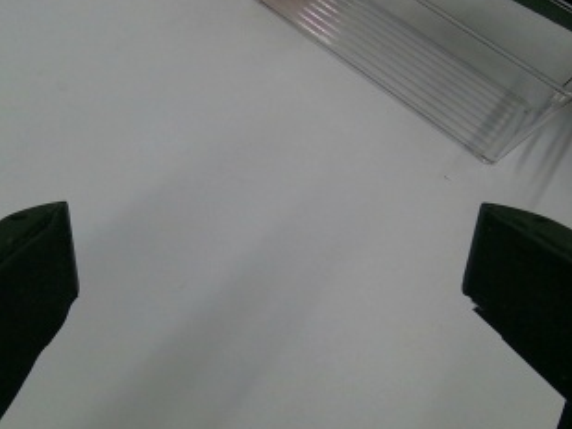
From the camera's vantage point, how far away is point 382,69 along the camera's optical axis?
346 mm

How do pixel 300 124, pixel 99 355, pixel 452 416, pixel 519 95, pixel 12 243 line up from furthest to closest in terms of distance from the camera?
pixel 519 95 → pixel 300 124 → pixel 452 416 → pixel 99 355 → pixel 12 243

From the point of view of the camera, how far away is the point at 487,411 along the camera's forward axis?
0.227 metres

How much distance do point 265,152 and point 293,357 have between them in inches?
5.28

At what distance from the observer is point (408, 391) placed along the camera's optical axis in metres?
0.221

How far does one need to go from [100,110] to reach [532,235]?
256 millimetres

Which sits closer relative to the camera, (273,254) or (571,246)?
(571,246)

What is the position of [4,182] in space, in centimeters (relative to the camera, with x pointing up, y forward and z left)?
(1.9, 21.5, 16.2)

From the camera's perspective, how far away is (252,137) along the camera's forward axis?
278 mm

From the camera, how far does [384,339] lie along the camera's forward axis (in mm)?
231

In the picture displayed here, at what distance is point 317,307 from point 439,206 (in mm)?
122

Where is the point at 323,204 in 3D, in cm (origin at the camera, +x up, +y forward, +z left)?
(0.7, 26.5, -2.3)

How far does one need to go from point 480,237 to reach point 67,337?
0.607 ft

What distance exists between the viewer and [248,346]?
0.209 meters

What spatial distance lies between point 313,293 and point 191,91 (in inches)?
6.52

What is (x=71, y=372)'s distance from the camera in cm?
18.0

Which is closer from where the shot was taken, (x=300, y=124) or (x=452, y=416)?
(x=452, y=416)

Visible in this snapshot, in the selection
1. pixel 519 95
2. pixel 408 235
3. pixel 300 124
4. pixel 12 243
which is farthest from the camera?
pixel 519 95

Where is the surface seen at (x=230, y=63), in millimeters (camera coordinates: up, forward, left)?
(116, 306, 43)

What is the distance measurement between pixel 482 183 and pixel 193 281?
0.737ft

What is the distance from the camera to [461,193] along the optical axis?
30.2 cm

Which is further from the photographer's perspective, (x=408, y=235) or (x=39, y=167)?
(x=408, y=235)

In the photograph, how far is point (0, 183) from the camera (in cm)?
21.4
